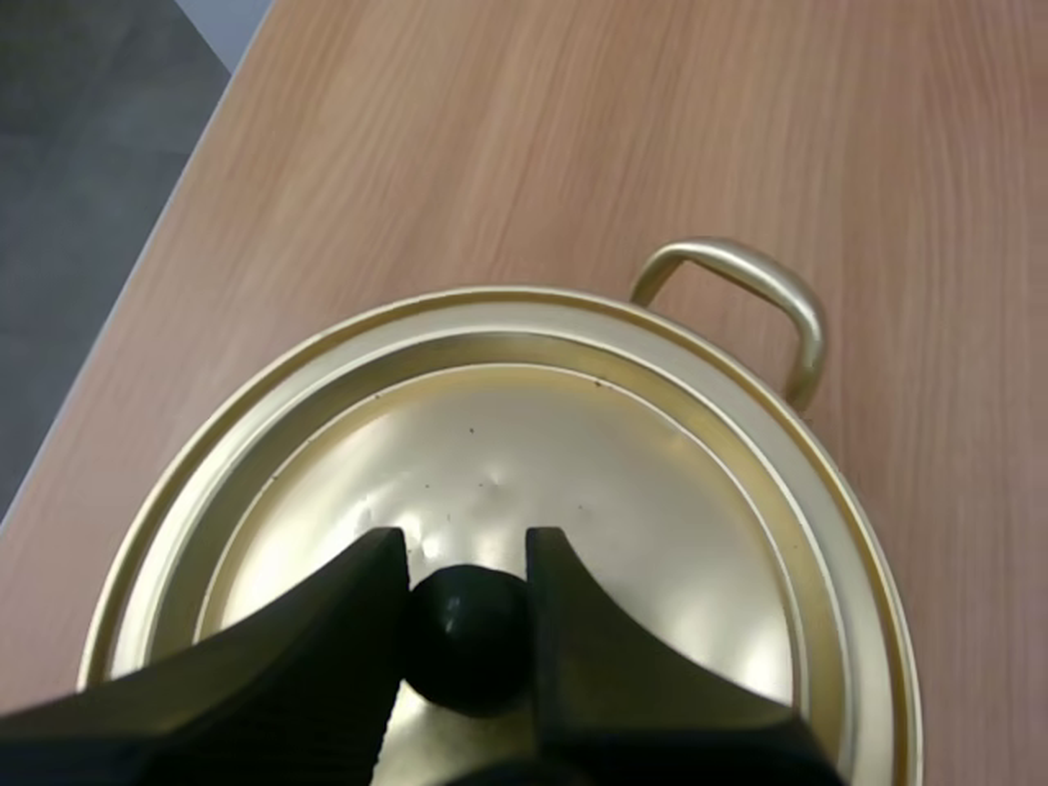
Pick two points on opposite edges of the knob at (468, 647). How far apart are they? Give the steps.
Actual span ≈ 2.6 cm
Opposite edges: (468, 565), (468, 714)
Apparent span = 714 − 565 = 149 px
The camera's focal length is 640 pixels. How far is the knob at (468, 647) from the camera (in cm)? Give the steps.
Distance = focal length × actual span ÷ apparent span = 640 × 2.6 ÷ 149 = 11.2 cm
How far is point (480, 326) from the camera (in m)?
0.166
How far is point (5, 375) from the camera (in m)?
1.223
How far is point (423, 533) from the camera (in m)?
0.156
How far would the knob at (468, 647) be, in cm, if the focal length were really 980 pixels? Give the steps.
Distance = focal length × actual span ÷ apparent span = 980 × 2.6 ÷ 149 = 17.1 cm
